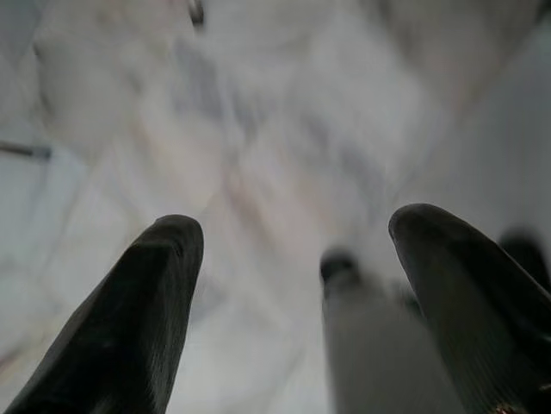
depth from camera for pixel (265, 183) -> I'd estimate 0.650 m.
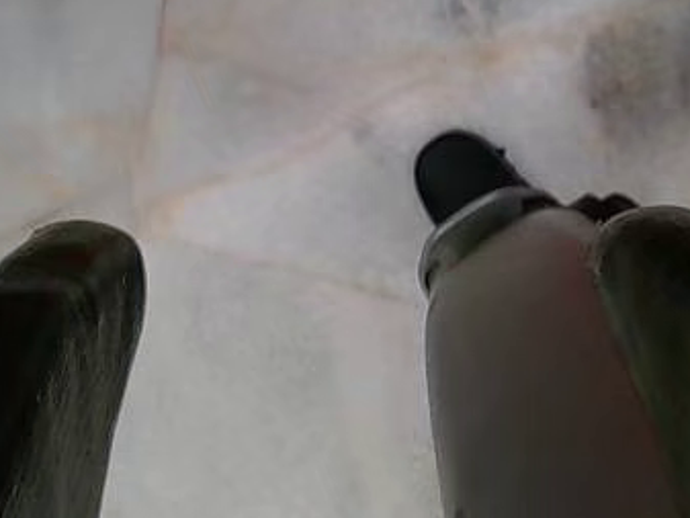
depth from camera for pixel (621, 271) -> I'd estimate 0.099 m.
